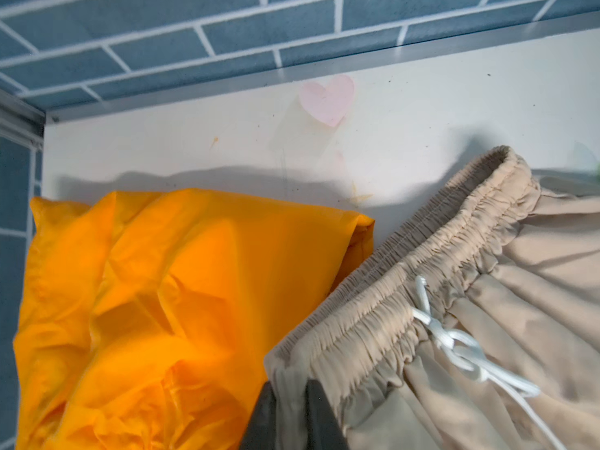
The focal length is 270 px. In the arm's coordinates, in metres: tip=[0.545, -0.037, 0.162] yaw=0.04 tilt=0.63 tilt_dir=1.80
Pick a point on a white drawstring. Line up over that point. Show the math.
White drawstring: pixel (467, 357)
Where the gripper would land: (288, 391)
Offset right in the image ≈ 0.098 m
Offset up in the image ≈ -0.009 m, ignoring height (the point only appears above the landing spot because of the viewpoint)
Image right, in the arm's axes = (cos(yaw), sin(yaw)) = (cos(0.04), sin(0.04)) = (0.999, 0.040)
Image up, in the arm's axes = (-sin(yaw), cos(yaw)) = (-0.040, 0.999)
Move = offset right × image right + offset up × image up = 0.098 × (0.999, 0.040) + (-0.009) × (-0.040, 0.999) = (0.098, -0.005) m
Goal = tip + move = (0.545, -0.037) + (0.098, -0.005) = (0.643, -0.042) m
Distance to move = √(0.098² + (-0.005)²) = 0.098 m
Lined up already (within 0.02 m)? 0.098 ≥ 0.02, so no
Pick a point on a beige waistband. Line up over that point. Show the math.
Beige waistband: pixel (374, 333)
Where the gripper would land: (288, 391)
Offset right in the image ≈ 0.037 m
Offset up in the image ≈ 0.010 m
Image right, in the arm's axes = (cos(yaw), sin(yaw)) = (cos(0.04), sin(0.04)) = (0.999, 0.040)
Image up, in the arm's axes = (-sin(yaw), cos(yaw)) = (-0.040, 0.999)
Move = offset right × image right + offset up × image up = 0.037 × (0.999, 0.040) + 0.010 × (-0.040, 0.999) = (0.037, 0.011) m
Goal = tip + move = (0.545, -0.037) + (0.037, 0.011) = (0.582, -0.026) m
Distance to move = √(0.037² + 0.011²) = 0.039 m
Lined up already (within 0.02 m)? 0.039 ≥ 0.02, so no
